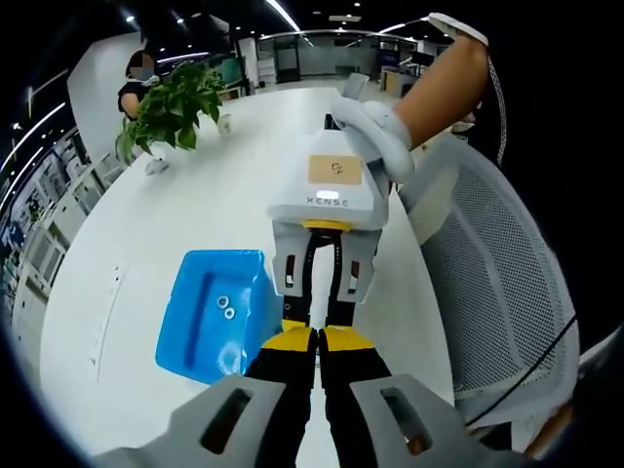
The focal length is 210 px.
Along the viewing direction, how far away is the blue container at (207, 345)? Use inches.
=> 8.4 in, roughly.
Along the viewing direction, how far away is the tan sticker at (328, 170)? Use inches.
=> 3.7 in, roughly.
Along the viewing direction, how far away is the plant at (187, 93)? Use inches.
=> 15.2 in, roughly.
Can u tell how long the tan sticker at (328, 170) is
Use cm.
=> I'd put the tan sticker at (328, 170) at 2.4 cm.
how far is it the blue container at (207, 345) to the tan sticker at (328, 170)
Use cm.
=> It's about 25.7 cm.
